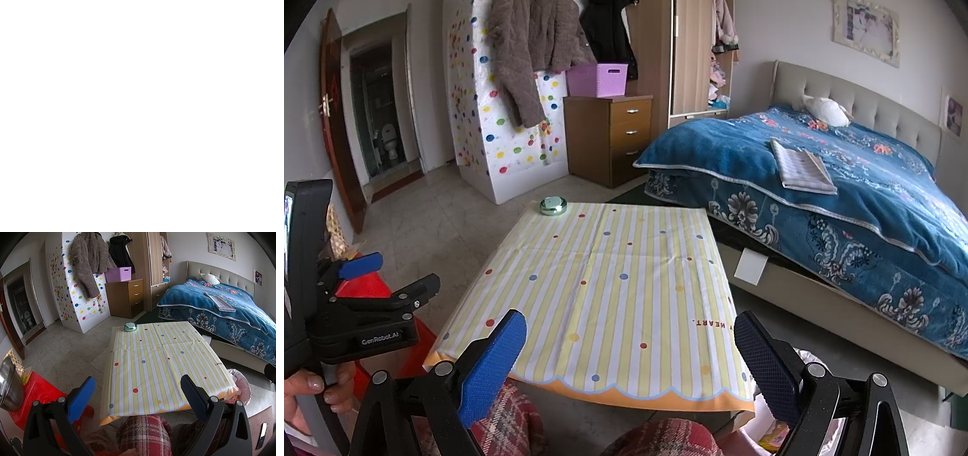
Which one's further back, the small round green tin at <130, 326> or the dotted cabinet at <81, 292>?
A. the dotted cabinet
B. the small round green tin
A. the dotted cabinet
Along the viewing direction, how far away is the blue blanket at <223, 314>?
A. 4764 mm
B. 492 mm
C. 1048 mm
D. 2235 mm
B. 492 mm
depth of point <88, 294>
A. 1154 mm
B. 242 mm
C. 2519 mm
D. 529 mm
A. 1154 mm
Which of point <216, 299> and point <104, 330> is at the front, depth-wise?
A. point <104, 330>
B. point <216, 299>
B. point <216, 299>
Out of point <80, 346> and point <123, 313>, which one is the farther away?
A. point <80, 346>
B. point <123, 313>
B. point <123, 313>
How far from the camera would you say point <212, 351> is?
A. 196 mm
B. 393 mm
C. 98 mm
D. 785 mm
B. 393 mm
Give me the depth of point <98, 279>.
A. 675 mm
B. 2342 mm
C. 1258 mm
C. 1258 mm
